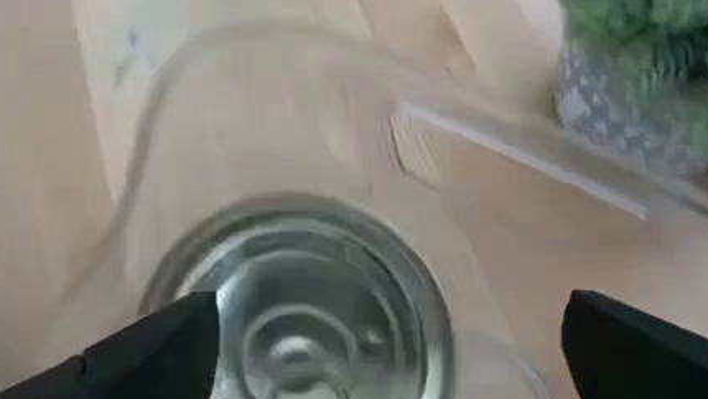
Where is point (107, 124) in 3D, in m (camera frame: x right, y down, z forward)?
(-0.101, -0.031, 0.217)

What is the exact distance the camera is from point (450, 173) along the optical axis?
0.808 ft

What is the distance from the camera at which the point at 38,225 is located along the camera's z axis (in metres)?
0.191

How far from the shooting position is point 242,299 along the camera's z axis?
18.9cm

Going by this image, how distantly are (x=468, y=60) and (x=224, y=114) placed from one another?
13.2cm

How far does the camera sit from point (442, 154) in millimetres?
251

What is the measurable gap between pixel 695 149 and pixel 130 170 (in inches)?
9.02

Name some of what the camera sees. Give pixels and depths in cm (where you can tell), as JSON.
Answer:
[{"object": "silver tin can", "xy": [302, 356], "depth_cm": 18.9}, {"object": "clear plastic container", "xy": [517, 142]}]

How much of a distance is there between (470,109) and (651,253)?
10.9cm

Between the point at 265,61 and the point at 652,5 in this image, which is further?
the point at 265,61

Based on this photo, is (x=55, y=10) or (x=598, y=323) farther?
(x=55, y=10)

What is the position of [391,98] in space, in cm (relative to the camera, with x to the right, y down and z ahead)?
(1.7, -4.8, 25.9)

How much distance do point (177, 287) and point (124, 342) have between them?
11.7cm

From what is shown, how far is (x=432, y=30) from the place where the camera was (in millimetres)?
287

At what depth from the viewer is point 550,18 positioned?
1.033 ft

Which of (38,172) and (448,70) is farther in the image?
(448,70)

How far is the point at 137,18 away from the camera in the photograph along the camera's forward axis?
0.245 metres

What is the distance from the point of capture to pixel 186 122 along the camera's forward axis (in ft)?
0.741
